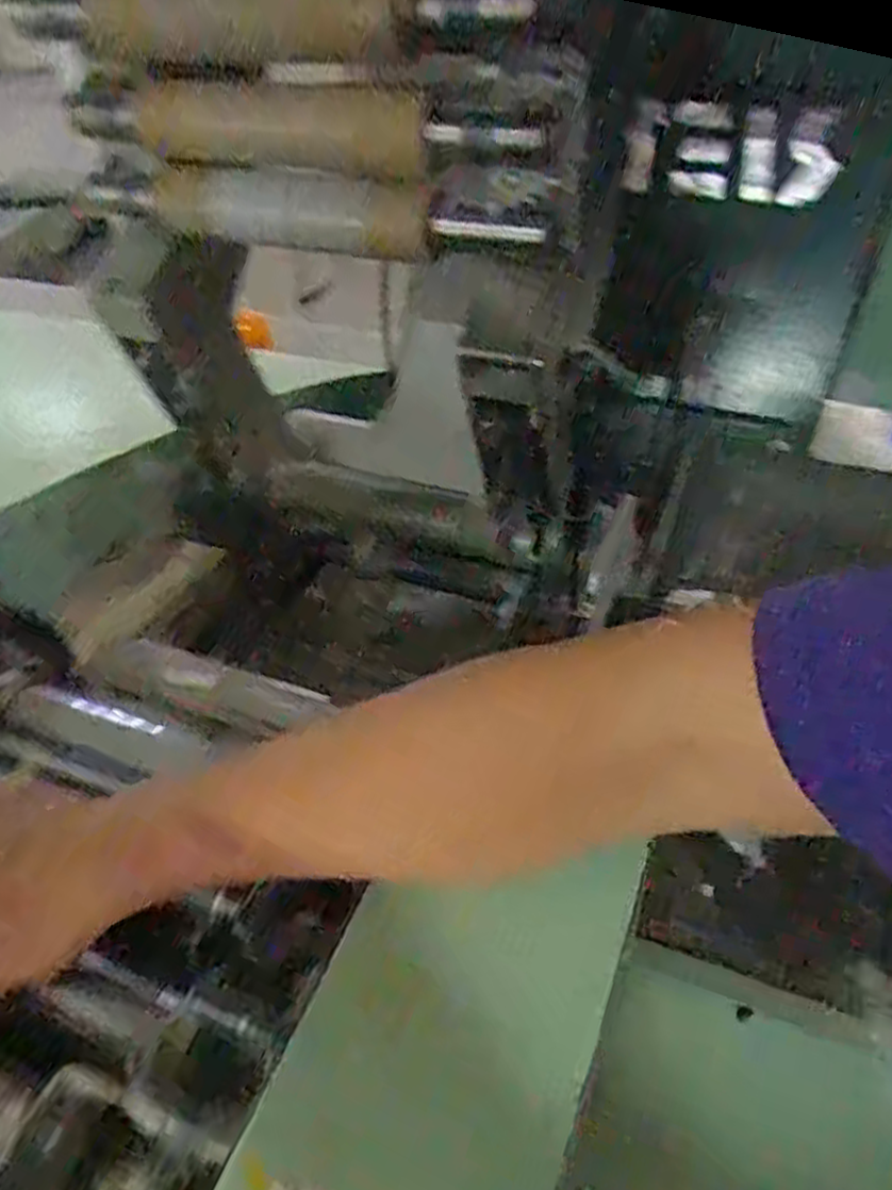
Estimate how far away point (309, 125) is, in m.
0.387
